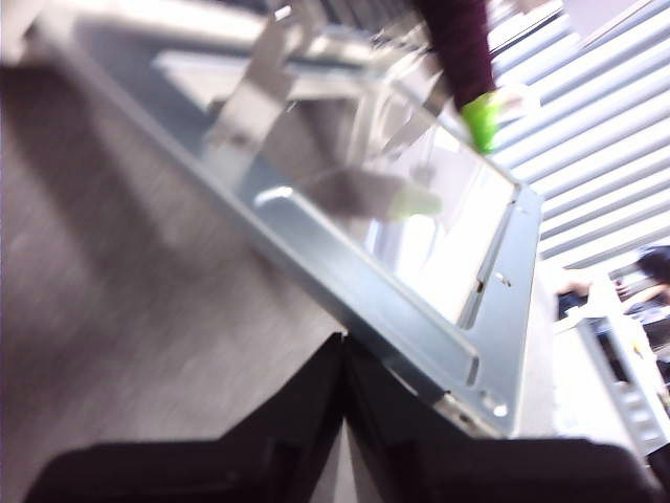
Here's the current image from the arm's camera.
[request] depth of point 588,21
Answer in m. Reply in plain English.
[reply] 1.093m.
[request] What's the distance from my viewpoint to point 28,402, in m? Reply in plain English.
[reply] I'd estimate 0.133m.
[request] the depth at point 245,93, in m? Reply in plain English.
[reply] Approximately 0.198m.
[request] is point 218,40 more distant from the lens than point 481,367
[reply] yes
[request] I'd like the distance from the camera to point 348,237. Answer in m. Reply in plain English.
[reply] Close to 0.136m.
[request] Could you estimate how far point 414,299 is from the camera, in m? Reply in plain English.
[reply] Roughly 0.132m.
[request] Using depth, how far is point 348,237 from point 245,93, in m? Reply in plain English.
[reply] 0.096m or so.
